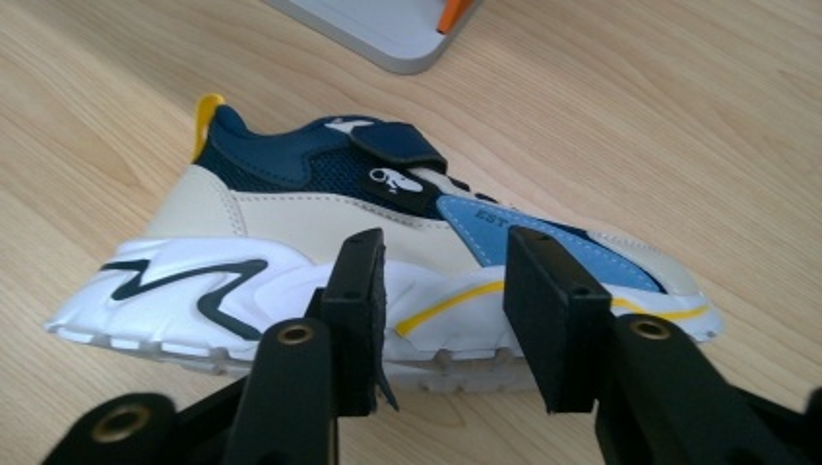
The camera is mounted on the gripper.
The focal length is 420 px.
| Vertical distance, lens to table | 20.1cm |
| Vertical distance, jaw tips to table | 9.4cm |
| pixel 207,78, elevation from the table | 0.0cm |
